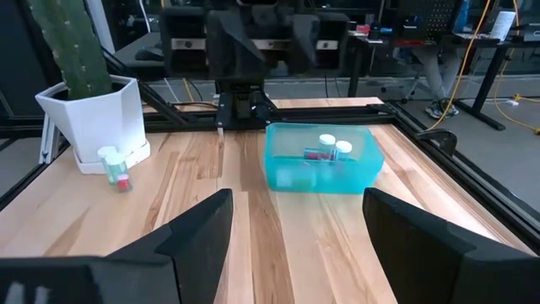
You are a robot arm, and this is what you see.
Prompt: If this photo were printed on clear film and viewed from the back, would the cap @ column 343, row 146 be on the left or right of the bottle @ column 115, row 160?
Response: left

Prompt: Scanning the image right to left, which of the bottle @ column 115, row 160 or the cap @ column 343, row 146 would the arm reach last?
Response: the bottle

